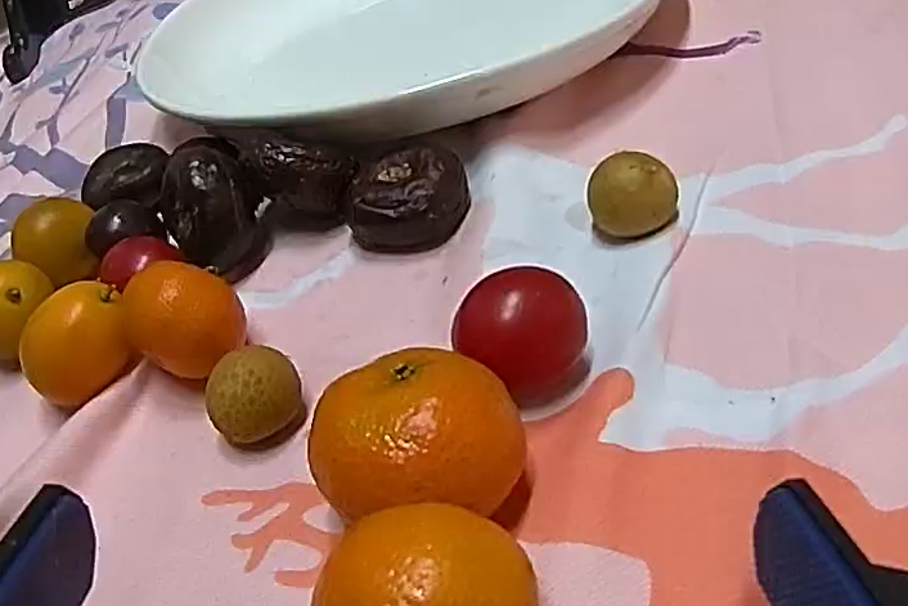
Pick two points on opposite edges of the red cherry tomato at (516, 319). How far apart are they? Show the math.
True size ≈ 3.0 cm
Edge pixels: (475, 286), (575, 366)
Size in pixels = √((575 - 475)² + (366 - 286)²) = 128 px
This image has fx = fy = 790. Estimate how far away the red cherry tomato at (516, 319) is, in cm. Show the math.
Distance from the camera = focal length · true size / size in pixels = 790 · 3.0 / 128 = 18.5 cm
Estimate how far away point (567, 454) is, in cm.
17.4
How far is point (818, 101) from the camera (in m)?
0.25
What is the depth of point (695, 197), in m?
0.23
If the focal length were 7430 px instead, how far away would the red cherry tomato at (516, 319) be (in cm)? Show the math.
Distance from the camera = focal length · true size / size in pixels = 7430 · 3.0 / 128 = 174.1 cm
